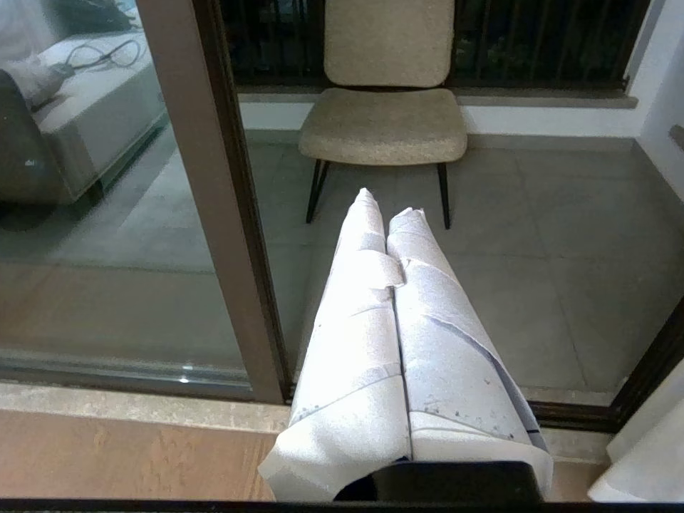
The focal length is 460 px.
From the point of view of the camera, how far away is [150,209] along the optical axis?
0.876 meters

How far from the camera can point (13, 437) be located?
1.218m

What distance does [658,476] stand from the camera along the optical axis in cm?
88.0

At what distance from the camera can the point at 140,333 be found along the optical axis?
1.175 m

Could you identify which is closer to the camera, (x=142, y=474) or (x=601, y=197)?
(x=142, y=474)

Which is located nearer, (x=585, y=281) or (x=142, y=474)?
(x=142, y=474)

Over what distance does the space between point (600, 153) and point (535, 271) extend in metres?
0.900

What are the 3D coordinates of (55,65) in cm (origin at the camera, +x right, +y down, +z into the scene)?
(-43.9, -29.2, 70.4)

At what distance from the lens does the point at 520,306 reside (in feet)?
5.153

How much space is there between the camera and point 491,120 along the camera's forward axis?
2.191 metres

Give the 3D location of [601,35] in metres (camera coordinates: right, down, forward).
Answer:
(1.111, -0.947, 1.954)

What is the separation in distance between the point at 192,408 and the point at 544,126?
1948 mm

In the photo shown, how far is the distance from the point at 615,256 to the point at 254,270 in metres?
1.427

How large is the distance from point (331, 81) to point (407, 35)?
0.437 meters

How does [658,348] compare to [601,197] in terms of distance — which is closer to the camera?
[658,348]

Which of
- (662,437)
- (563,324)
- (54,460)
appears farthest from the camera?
(563,324)

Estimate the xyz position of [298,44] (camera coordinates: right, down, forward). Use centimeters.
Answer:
(-21.0, -101.2, 221.2)

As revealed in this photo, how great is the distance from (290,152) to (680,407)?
1.858m

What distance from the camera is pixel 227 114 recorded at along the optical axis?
0.725 meters

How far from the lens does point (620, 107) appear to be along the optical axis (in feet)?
6.669

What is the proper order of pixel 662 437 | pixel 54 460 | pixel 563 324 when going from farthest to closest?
pixel 563 324 → pixel 54 460 → pixel 662 437

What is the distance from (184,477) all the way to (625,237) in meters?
1.745

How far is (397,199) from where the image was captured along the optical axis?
1989 millimetres
